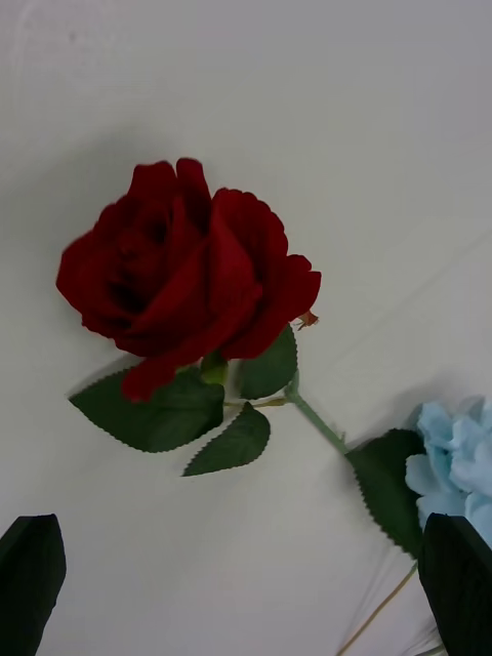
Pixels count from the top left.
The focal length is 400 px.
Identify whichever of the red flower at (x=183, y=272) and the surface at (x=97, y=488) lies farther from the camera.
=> The surface at (x=97, y=488)
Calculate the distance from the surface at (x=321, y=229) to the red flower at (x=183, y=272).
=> 114 mm
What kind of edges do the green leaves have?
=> Jagged, saw-toothed edges
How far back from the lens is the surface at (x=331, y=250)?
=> 223 mm
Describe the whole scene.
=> A deep red rose with dark green leaves and a green stem lies on a plain, pale surface. Part of a light blue flower shows at the right edge. Two dark gripper fingers reach in from the lower corners.
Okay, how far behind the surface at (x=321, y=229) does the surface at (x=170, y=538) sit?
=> 36 mm
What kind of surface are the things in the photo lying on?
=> They are lying on a plain, pale whitish-grey surface.
